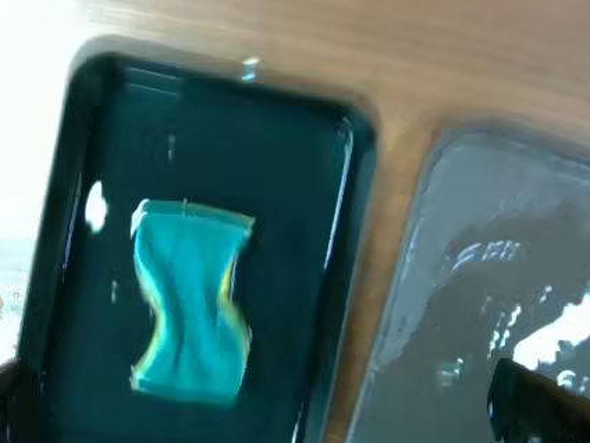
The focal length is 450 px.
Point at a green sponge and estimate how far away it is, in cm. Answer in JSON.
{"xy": [191, 236], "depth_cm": 27.6}
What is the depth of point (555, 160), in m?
0.32
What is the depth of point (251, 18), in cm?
30.5
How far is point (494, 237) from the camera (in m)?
0.32
